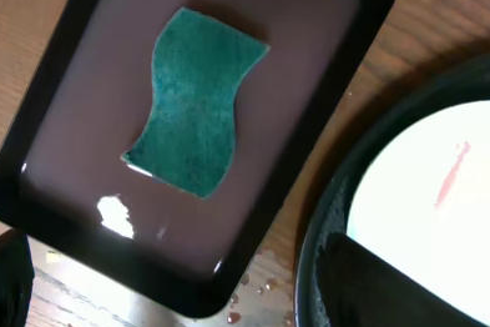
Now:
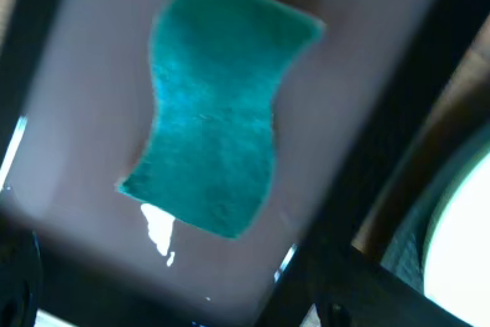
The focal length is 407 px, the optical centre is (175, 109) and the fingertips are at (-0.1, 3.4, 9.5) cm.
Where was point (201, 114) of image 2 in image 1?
[185, 105]
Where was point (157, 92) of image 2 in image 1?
[154, 89]
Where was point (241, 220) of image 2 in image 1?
[210, 184]
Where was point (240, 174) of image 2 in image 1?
[210, 150]
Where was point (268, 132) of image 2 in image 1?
[231, 121]
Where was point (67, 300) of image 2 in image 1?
[76, 247]
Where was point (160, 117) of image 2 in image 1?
[155, 107]
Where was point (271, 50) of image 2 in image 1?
[234, 63]
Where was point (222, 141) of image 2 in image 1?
[199, 125]
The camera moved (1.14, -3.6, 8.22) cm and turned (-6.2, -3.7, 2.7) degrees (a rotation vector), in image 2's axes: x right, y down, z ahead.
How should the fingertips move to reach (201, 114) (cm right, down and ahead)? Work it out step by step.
Same point in image 1: (185, 105)
Lens distortion: small
Corrected for the turn = (185, 105) rotated by (6.2, 3.7, -2.7) degrees = (210, 60)
Shift in y = 60 - 114 = -54 px
Pixels from centre = 60 - 109 = -49 px
Depth = (focal length * move down - pixels from centre * move ahead) / shift = (407 * (-3.6) - (-49) * 8.22) / (-54) = (-1465.2 - (-402.78)) / (-54) = -1062.42 / (-54) = 19.7 cm
Right of the camera = (x - centre x) * depth / focal length = (201 - 175) * 19.7 / 407 = 1.3 cm
Down from the camera = (y - centre y) * depth / focal length = (114 - 109) * 19.7 / 407 = 0.2 cm
From the fingertips = (right, down, depth) - fingertips = (1.3, 0.2, 19.7) - (-0.1, 3.4, 9.5) = (1.4, -3.2, 10.2) cm
Between the fingers? no
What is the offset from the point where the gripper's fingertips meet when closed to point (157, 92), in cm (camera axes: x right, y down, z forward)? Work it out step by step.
Same point in image 1: (154, 89)
Lens distortion: small
Corrected for the turn = (154, 89) rotated by (6.2, 3.7, -2.7) degrees = (178, 45)
Shift in y = 45 - 92 = -47 px
Pixels from centre = 45 - 109 = -64 px
Depth = (focal length * move down - pixels from centre * move ahead) / shift = (407 * (-3.6) - (-64) * 8.22) / (-47) = (-1465.2 - (-526.08)) / (-47) = -939.12 / (-47) = 20.0 cm
Right of the camera = (x - centre x) * depth / focal length = (157 - 175) * 20.0 / 407 = -0.9 cm
Down from the camera = (y - centre y) * depth / focal length = (92 - 109) * 20.0 / 407 = -0.8 cm
From the fingertips = (right, down, depth) - fingertips = (-0.9, -0.8, 20.0) - (-0.1, 3.4, 9.5) = (-0.8, -4.2, 10.5) cm
Between the fingers? no
